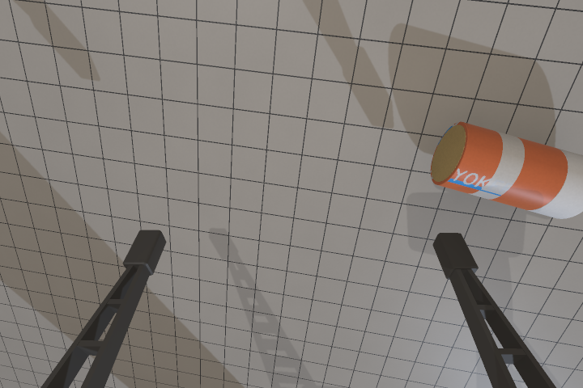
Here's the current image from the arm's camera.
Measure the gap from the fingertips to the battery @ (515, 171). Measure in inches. 3.2 inches
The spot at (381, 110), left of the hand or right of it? Right
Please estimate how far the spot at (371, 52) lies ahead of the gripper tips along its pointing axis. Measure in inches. 2.0 inches
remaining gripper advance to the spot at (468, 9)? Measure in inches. 2.1 inches
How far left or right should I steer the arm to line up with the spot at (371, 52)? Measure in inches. Right by 1.1 inches
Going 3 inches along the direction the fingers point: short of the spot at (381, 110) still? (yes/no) No
